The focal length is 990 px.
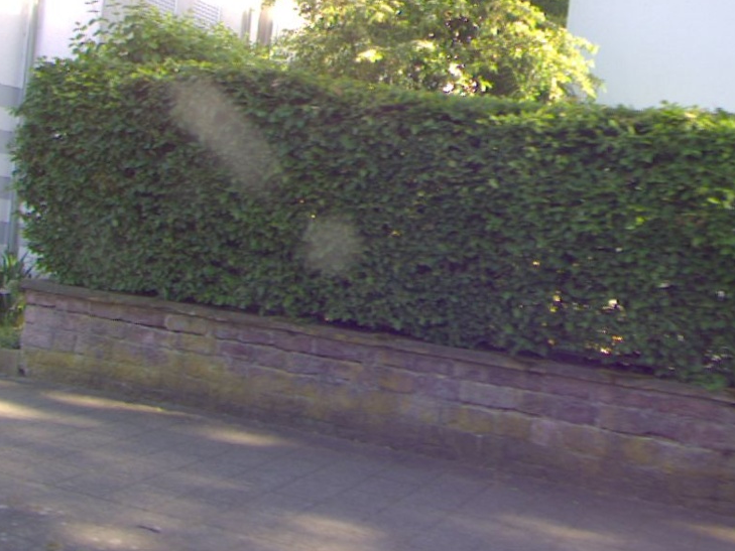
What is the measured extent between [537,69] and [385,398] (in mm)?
4923

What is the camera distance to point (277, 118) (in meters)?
6.55

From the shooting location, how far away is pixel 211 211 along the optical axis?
677 cm

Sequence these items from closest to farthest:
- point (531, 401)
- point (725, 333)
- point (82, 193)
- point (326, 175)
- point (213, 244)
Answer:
point (725, 333)
point (531, 401)
point (326, 175)
point (213, 244)
point (82, 193)

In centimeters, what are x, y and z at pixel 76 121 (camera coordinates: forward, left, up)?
(727, 206, 106)

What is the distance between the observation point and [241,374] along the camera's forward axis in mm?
6793

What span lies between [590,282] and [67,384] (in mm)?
3951

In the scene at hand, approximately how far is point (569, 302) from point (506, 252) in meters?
0.47

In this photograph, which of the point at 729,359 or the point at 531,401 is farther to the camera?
the point at 531,401

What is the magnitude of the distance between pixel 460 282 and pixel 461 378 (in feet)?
1.88

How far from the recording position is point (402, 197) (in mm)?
6106

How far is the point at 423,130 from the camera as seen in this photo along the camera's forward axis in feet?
20.2

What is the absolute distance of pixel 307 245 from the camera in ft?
21.6

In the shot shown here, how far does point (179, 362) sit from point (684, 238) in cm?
353

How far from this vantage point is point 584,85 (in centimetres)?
930

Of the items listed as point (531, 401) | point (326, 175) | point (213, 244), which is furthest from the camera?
point (213, 244)

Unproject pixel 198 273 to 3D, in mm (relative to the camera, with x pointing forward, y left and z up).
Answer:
(7017, 1159, 18)

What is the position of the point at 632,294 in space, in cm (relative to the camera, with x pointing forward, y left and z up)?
(561, -153, -10)

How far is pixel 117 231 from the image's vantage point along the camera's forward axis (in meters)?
7.23

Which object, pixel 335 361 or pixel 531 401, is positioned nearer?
pixel 531 401

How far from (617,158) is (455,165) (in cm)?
97

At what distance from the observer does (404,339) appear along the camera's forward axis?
20.8ft
